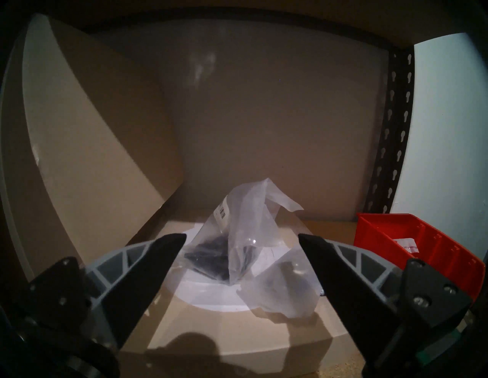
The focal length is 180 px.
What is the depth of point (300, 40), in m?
0.284
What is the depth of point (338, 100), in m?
0.323
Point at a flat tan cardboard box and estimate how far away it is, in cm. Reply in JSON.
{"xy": [212, 335], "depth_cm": 10.4}
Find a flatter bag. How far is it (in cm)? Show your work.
Location: (280, 290)
Opposite edges: (268, 267), (303, 318)
Size in the image = sqrt((303 - 268)**2 + (318 - 267)**2) = 62 px
Real size ~ 4.6 cm
Distance = focal length * real size / size in the image = 180 * 4.6 / 62 = 13.4 cm
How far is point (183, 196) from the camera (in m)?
0.374
